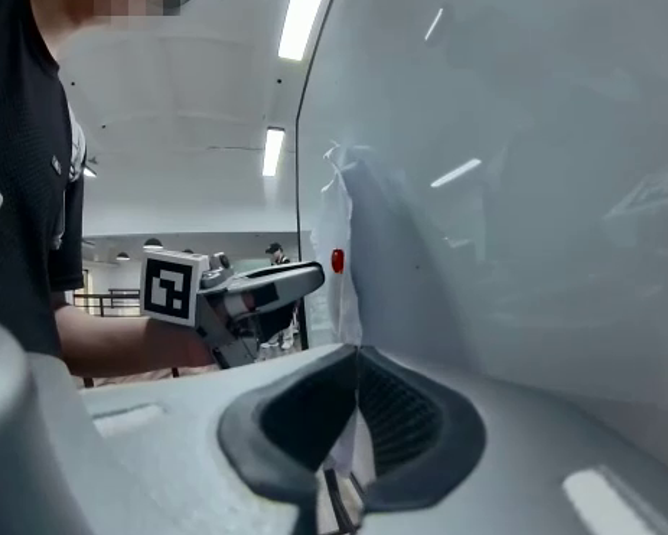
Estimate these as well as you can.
What's the camera depth reading for the paper at x=336, y=209? Answer: Its depth is about 24.7 centimeters.
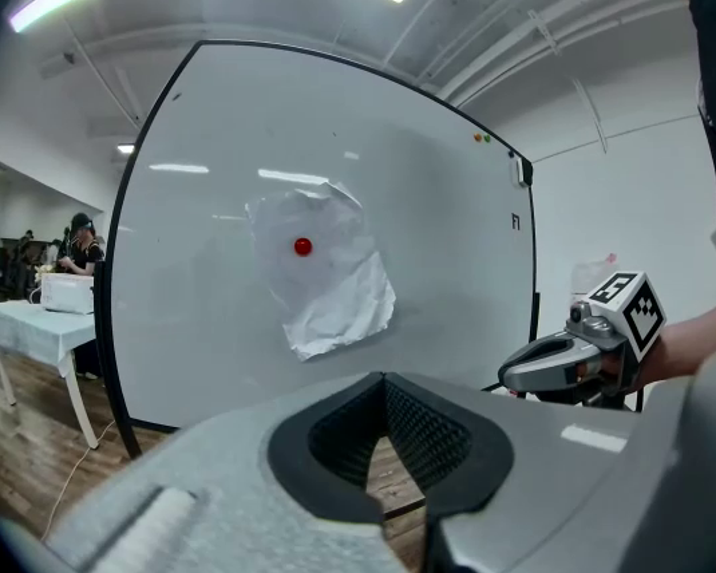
What's the camera depth reading for point x=321, y=107? Answer: Its depth is about 35.4 centimeters.
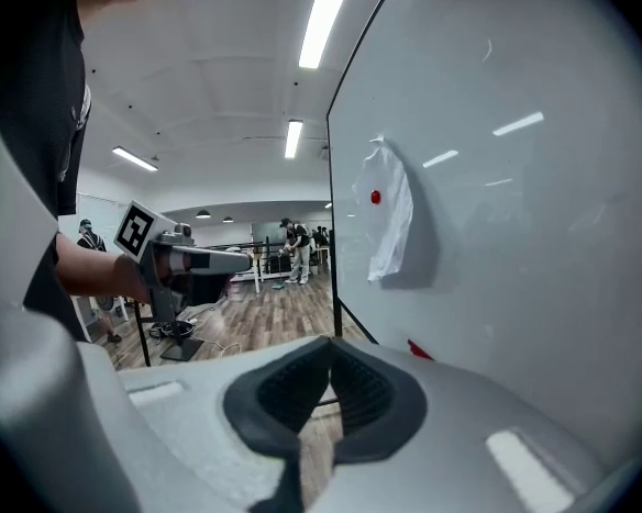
What's the camera depth reading for the paper at x=387, y=222? Answer: Its depth is about 31.3 centimeters.
